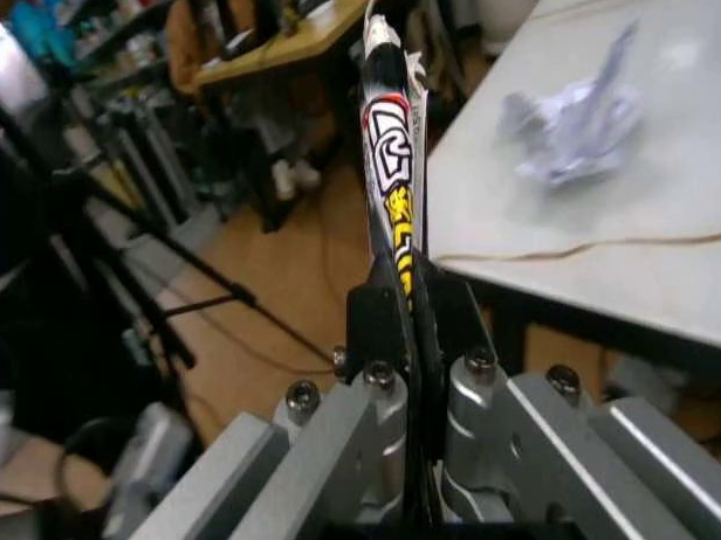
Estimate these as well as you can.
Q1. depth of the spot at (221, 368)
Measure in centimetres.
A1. 166cm

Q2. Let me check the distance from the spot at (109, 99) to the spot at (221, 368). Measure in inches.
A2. 76in

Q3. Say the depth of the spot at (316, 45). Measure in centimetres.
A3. 119cm

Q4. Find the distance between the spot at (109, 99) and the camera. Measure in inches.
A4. 103in

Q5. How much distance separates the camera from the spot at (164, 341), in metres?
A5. 0.85m

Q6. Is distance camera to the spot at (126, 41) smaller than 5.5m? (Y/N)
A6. Y

